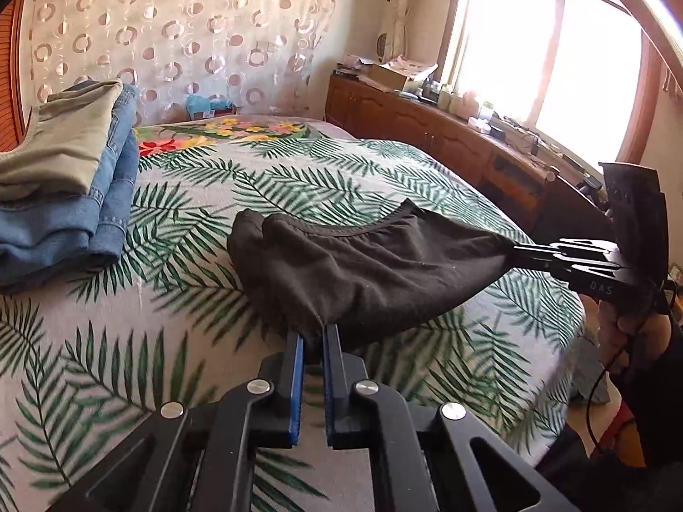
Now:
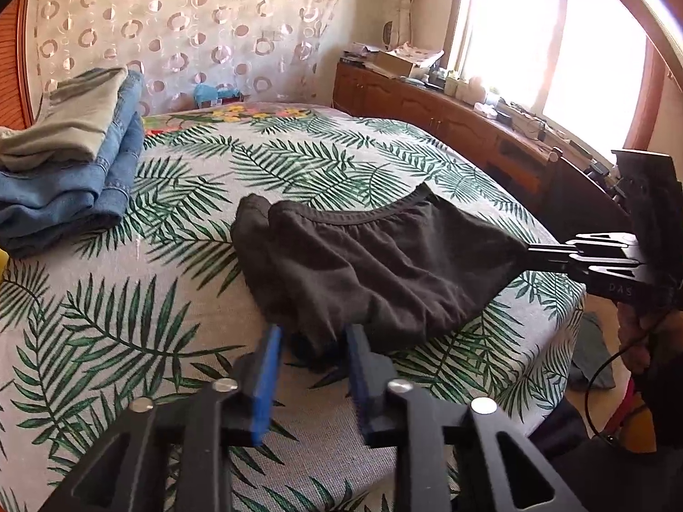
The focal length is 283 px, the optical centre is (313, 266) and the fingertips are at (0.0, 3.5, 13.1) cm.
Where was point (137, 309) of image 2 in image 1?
[146, 368]
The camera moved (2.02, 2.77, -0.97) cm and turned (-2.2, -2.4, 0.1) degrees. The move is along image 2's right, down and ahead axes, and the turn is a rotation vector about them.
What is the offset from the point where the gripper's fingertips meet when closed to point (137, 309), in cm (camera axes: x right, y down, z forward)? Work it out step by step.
In image 1: (146, 368)
Lens distortion: too large to triangulate
Depth by eye ≈ 15.7 cm
Right of the camera ≈ -11.5 cm
Down from the camera ≈ 2.8 cm
From the fingertips = (right, down, depth) − fingertips = (-11.5, 2.8, 15.7) − (0.0, 3.5, 13.1) = (-11.5, -0.7, 2.6) cm
Would the fingertips close on that exact spot? no
